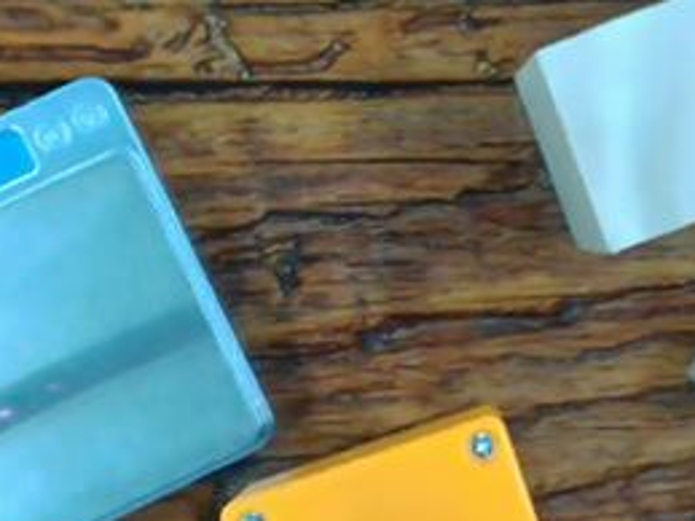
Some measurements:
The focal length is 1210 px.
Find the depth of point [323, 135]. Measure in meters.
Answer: 0.389 meters.
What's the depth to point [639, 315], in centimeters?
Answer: 38.6 centimeters.
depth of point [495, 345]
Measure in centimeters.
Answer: 38.9 centimeters.
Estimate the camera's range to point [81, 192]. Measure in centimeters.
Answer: 38.0 centimeters.
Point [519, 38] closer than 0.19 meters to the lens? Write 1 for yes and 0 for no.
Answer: 0
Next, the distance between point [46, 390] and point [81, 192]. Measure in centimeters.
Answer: 6.3 centimeters.
